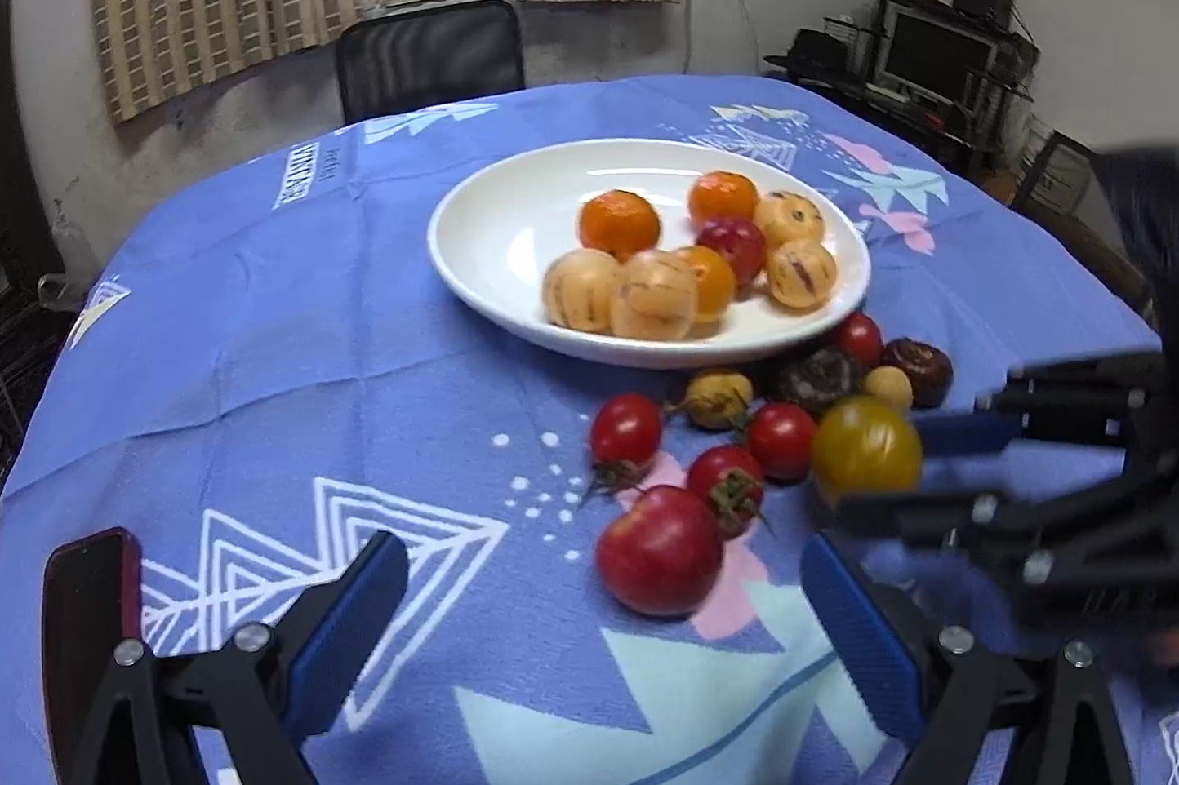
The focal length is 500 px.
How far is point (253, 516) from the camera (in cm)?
16.7
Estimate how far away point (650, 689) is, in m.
0.135
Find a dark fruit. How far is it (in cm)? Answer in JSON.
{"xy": [927, 365], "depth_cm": 21.1}
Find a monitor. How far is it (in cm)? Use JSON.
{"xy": [927, 55], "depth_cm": 116.1}
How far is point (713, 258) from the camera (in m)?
0.225
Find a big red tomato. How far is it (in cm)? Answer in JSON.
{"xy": [659, 556], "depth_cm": 13.9}
